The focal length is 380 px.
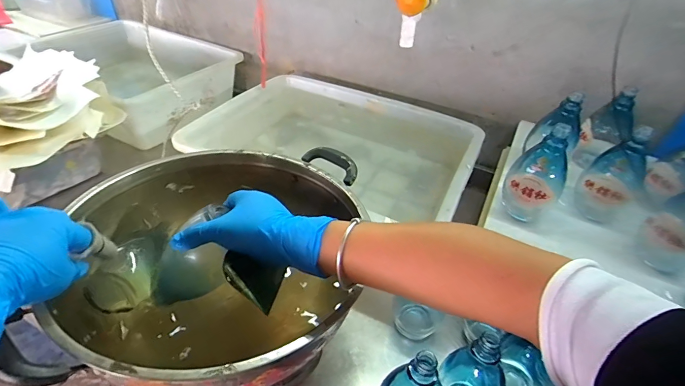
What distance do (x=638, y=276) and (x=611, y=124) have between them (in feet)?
0.956

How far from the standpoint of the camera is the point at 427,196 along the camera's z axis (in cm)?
71.7

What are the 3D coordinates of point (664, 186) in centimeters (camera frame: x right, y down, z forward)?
(50.0, -1.1, 58.3)

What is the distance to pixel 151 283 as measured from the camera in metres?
0.417

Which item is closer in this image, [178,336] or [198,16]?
[178,336]

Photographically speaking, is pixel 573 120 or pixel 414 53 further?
pixel 414 53

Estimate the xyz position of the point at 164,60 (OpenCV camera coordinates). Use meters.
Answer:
(-0.523, -0.389, 1.102)

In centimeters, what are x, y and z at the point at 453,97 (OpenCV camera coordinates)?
(25.5, -21.8, 85.8)

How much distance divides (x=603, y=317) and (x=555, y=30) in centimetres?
64.4

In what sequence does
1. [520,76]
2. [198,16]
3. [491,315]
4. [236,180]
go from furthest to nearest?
1. [198,16]
2. [520,76]
3. [236,180]
4. [491,315]

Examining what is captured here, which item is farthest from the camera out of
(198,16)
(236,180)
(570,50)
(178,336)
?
(198,16)

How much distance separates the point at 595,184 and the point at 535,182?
11.3 cm

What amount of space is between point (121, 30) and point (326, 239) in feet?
3.785

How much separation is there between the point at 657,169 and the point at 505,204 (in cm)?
24.9

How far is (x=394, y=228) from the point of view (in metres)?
0.313

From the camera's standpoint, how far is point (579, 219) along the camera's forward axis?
59.3 cm

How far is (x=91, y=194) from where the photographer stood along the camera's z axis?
436 millimetres

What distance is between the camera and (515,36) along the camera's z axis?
0.730 meters

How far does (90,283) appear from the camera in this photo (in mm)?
404

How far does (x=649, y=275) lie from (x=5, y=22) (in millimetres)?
1637

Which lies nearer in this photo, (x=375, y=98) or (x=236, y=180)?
(x=236, y=180)

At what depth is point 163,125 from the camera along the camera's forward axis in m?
0.873

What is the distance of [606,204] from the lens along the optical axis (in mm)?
567
